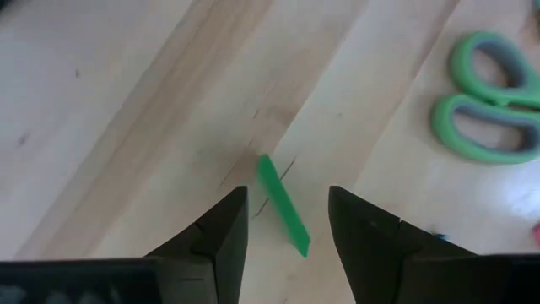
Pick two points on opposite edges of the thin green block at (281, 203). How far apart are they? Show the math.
True size ≈ 5.3 cm
Opposite edges: (259, 158), (307, 253)
Size in pixels = √((307 - 259)² + (253 - 158)²) = 106 px
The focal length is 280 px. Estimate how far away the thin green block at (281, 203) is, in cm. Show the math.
Distance = focal length · true size / size in pixels = 280 · 5.3 / 106 = 14.0 cm
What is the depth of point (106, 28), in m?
0.130
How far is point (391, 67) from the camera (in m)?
0.153
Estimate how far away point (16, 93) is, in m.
0.124
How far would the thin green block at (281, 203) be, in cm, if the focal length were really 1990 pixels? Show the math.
Distance = focal length · true size / size in pixels = 1990 · 5.3 / 106 = 99.5 cm
